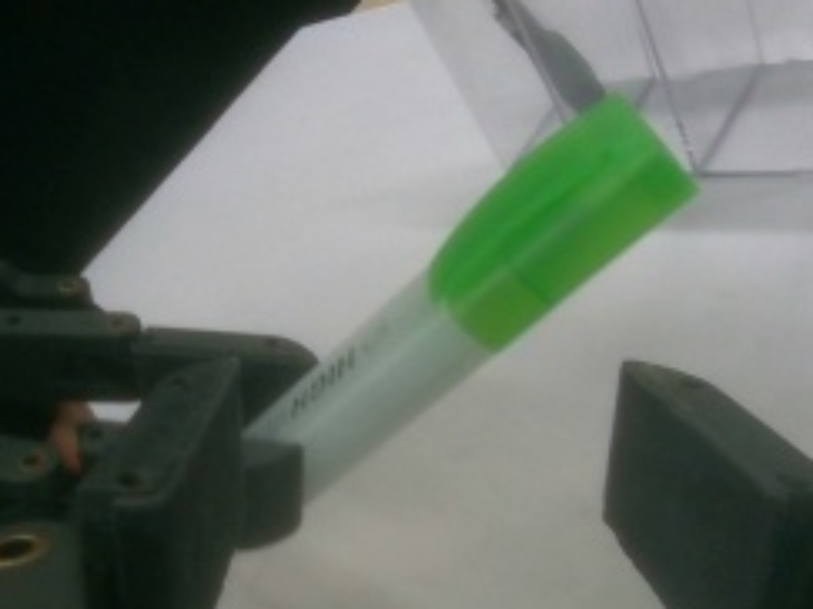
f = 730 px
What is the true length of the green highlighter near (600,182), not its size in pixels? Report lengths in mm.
81 mm end to end.
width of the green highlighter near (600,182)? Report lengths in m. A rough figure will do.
Somewhere near 0.02 m.
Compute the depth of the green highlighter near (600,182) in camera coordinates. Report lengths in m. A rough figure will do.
About 0.11 m.
